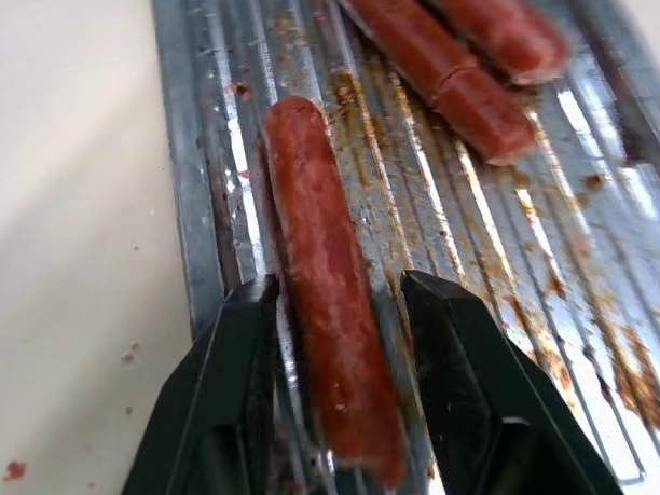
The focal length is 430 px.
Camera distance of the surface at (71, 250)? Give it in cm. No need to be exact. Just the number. 11
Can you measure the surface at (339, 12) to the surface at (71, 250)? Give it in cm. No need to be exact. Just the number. 11
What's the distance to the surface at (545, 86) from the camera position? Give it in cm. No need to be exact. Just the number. 14
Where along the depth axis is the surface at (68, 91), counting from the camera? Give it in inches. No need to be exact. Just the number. 5
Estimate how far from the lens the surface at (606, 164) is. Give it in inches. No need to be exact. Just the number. 5
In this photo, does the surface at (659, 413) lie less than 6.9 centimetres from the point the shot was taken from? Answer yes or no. No.
